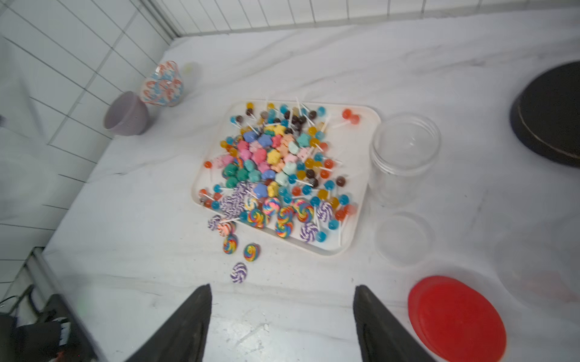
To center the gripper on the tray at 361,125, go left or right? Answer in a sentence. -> For the tray at 361,125, it's right.
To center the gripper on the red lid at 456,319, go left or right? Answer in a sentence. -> For the red lid at 456,319, it's right.
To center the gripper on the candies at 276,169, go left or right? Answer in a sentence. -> For the candies at 276,169, it's left.
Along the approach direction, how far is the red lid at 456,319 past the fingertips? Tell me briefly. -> Still 5.2 centimeters.
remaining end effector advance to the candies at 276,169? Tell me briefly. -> Around 24.1 centimeters forward.
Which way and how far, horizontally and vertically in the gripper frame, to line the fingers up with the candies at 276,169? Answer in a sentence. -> The gripper should go 1.1 centimeters left and 4.5 centimeters down.
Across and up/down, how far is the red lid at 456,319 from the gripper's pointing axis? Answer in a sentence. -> In gripper coordinates, pointing the fingers straight at the red lid at 456,319 calls for a shift of 16.0 centimeters right and 10.2 centimeters down.
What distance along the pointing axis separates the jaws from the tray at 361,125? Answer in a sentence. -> It's 26.0 centimeters.
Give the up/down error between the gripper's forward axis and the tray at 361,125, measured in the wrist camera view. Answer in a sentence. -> That's 1.9 centimeters up, gripper frame.
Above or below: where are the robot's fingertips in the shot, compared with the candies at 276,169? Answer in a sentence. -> In the shot, the robot's fingertips are below the candies at 276,169.
